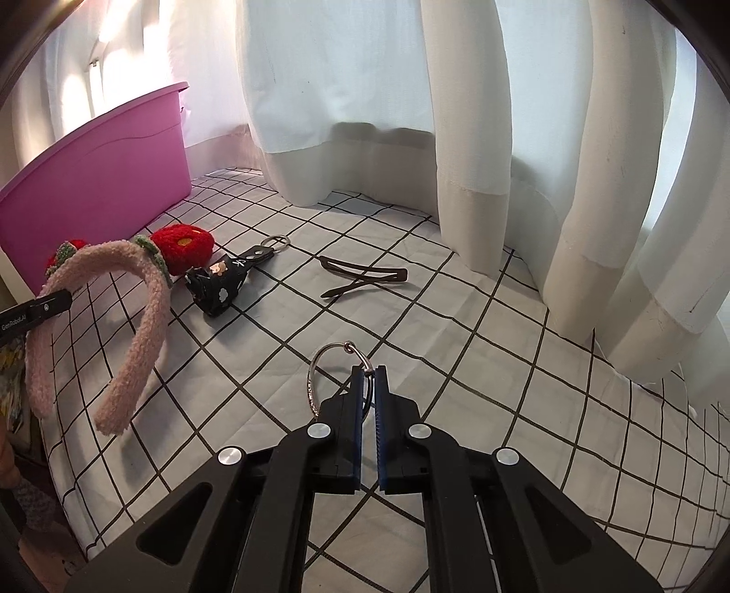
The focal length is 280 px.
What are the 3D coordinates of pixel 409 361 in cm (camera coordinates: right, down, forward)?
(2.5, 2.9, 16.3)

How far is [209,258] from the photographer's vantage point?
0.229m

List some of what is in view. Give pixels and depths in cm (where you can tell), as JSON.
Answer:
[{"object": "checked sheet", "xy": [456, 319], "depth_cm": 18.3}, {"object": "silver bangle", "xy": [320, 370]}]

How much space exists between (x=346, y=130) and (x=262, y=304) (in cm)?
22.0

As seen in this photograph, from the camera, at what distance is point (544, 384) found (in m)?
0.149

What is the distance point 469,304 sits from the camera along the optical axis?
0.193 metres

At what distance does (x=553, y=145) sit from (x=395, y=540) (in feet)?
0.910

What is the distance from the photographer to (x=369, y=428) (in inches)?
5.37

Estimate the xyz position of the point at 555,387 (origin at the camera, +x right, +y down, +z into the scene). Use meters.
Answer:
(0.121, 0.049, 0.146)

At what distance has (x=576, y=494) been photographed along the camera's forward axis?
99 mm

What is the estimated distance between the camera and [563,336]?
17.2 centimetres

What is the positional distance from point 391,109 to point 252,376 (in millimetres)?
271

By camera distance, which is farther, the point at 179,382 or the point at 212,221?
the point at 212,221

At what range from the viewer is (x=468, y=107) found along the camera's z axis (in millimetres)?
131

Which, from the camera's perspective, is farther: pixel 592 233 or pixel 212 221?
pixel 212 221

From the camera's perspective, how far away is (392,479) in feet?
0.214

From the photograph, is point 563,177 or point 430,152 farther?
point 430,152
